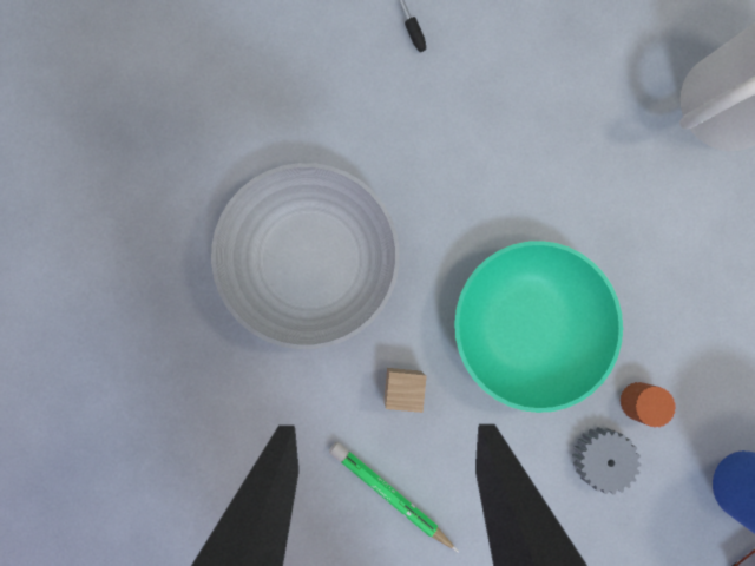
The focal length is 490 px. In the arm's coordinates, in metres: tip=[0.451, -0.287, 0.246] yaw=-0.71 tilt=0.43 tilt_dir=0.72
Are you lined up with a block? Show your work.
Block: at (405, 389)
Spot straight below the gripper: (366, 363)
Gap right in the picture ≈ 0.025 m
Gap up in the picture ≈ -0.015 m
Picture right, in the arm's axes = (cos(yaw), sin(yaw)) = (cos(-0.71), sin(-0.71)) = (0.758, -0.652)
Picture up, in the arm's axes = (-sin(yaw), cos(yaw)) = (0.652, 0.758)
Move = gap right × picture right + gap up × picture up = 0.025 × (0.758, -0.652) + (-0.015) × (0.652, 0.758) = (0.009, -0.028) m
New position = tip + move = (0.451, -0.287) + (0.009, -0.028) = (0.460, -0.315) m
Length of the move = √(0.009² + (-0.028)²) = 0.029 m
Lined up (within 0.02 m)? 0.029 ≥ 0.02, so no
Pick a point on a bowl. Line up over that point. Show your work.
Bowl: at (538, 327)
Spot straight below the gripper: (366, 363)
Gap right in the picture ≈ 0.127 m
Gap up in the picture ≈ 0.024 m
Picture right, in the arm's axes = (cos(yaw), sin(yaw)) = (cos(-0.71), sin(-0.71)) = (0.758, -0.652)
Picture up, in the arm's axes = (-sin(yaw), cos(yaw)) = (0.652, 0.758)
Move = gap right × picture right + gap up × picture up = 0.127 × (0.758, -0.652) + 0.024 × (0.652, 0.758) = (0.112, -0.065) m
New position = tip + move = (0.451, -0.287) + (0.112, -0.065) = (0.563, -0.352) m
Length of the move = √(0.112² + (-0.065)²) = 0.129 m
Lined up to begin with (within 0.02 m)? 0.129 ≥ 0.02, so no
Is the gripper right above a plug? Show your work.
Plug: at (413, 28)
Spot straight below the gripper: (366, 363)
Gap right in the picture ≈ 0.038 m
Gap up in the picture ≈ 0.247 m
Picture right, in the arm's axes = (cos(yaw), sin(yaw)) = (cos(-0.71), sin(-0.71)) = (0.758, -0.652)
Picture up, in the arm's axes = (-sin(yaw), cos(yaw)) = (0.652, 0.758)
Move = gap right × picture right + gap up × picture up = 0.038 × (0.758, -0.652) + 0.247 × (0.652, 0.758) = (0.190, 0.162) m
New position = tip + move = (0.451, -0.287) + (0.190, 0.162) = (0.641, -0.125) m
Length of the move = √(0.190² + 0.162²) = 0.250 m
Lined up (within 0.02 m)? 0.250 ≥ 0.02, so no
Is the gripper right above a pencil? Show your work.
Pencil: at (389, 493)
Spot straight below the gripper: (366, 363)
Gap right in the picture ≈ 0.014 m
Gap up in the picture ≈ -0.090 m
Picture right, in the arm's axes = (cos(yaw), sin(yaw)) = (cos(-0.71), sin(-0.71)) = (0.758, -0.652)
Picture up, in the arm's axes = (-sin(yaw), cos(yaw)) = (0.652, 0.758)
Move = gap right × picture right + gap up × picture up = 0.014 × (0.758, -0.652) + (-0.090) × (0.652, 0.758) = (-0.048, -0.077) m
New position = tip + move = (0.451, -0.287) + (-0.048, -0.077) = (0.403, -0.364) m
Length of the move = √((-0.048)² + (-0.077)²) = 0.091 m
Lined up (within 0.02 m)? 0.091 ≥ 0.02, so no
